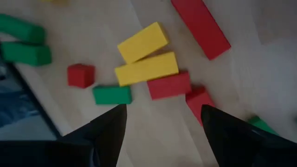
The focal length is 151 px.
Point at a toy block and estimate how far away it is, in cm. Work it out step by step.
Location: (146, 69)
Edges: (116, 76), (177, 62)
Size in the image = √((177 - 116)² + (76 - 62)²) = 63 px
Actual size ≈ 9.1 cm
Depth = focal length × actual size / size in the image = 151 × 9.1 / 63 = 21.8 cm
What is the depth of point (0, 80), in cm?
28.0
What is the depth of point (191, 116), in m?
0.235
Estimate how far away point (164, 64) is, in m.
0.205
